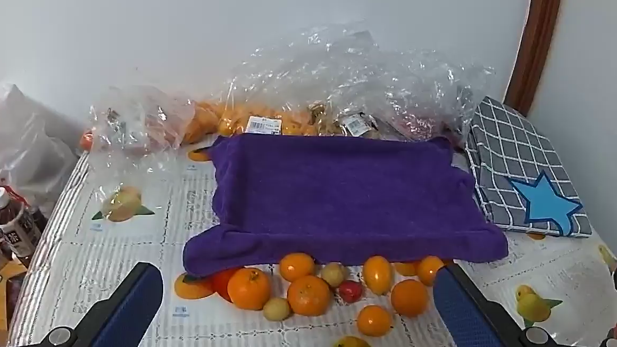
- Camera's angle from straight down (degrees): 53°
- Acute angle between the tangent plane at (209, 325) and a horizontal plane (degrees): 0°
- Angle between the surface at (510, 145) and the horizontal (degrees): 22°
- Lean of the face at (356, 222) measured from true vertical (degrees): 89°
